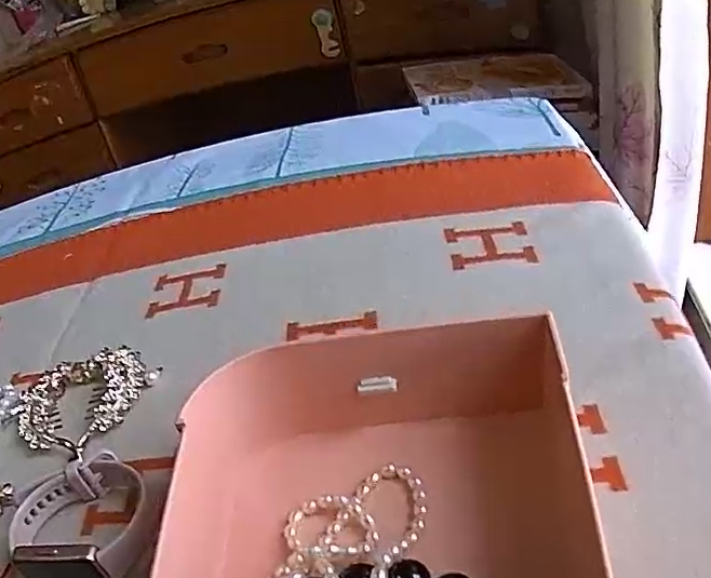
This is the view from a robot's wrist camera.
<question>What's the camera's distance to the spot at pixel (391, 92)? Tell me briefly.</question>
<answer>Depth: 116.2 cm.</answer>
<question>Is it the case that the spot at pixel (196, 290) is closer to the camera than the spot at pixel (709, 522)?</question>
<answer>No</answer>
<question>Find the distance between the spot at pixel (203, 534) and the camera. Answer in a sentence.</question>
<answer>It's about 20.8 cm away.</answer>
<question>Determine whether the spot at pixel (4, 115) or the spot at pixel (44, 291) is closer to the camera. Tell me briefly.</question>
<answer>Closer: the spot at pixel (44, 291)</answer>
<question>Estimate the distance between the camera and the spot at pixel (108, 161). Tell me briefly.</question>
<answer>127.2 cm.</answer>
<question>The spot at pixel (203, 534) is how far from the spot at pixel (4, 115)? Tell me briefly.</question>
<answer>Looks like 128.2 cm.</answer>
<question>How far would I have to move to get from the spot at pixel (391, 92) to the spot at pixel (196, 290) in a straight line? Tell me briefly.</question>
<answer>Straight line: 87.3 cm.</answer>
